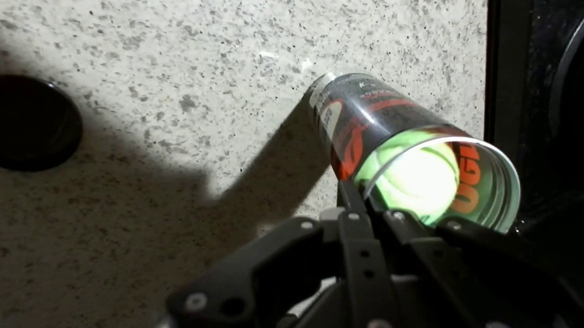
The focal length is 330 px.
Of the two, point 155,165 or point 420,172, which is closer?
point 420,172

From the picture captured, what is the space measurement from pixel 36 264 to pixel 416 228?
35.1 cm

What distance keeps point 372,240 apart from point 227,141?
0.839 feet

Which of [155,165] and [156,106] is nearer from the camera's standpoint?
[156,106]

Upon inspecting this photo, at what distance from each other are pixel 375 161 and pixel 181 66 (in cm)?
21.0

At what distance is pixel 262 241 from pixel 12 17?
0.263m

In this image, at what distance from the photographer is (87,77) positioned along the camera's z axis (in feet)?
0.891

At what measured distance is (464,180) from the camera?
0.641 feet

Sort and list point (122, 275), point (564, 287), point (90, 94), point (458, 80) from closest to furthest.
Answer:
point (564, 287) → point (90, 94) → point (122, 275) → point (458, 80)

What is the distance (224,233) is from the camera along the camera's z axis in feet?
1.259

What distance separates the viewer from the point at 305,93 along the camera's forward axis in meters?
0.349

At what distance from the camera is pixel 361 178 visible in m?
0.164

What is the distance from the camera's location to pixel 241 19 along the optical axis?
298 mm

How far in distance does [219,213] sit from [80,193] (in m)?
0.132

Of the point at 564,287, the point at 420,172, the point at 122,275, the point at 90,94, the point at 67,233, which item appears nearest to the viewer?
the point at 564,287

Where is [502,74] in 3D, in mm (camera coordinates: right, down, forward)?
(255, -111, 412)

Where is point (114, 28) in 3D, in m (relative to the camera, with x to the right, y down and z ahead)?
(-0.142, -0.108, 0.265)

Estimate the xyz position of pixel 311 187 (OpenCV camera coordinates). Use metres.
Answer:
(0.021, 0.027, 0.401)

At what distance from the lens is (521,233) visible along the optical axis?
50.1 centimetres

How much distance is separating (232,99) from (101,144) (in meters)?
0.122

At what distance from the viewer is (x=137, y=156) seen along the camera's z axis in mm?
312

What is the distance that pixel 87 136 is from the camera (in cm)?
28.9
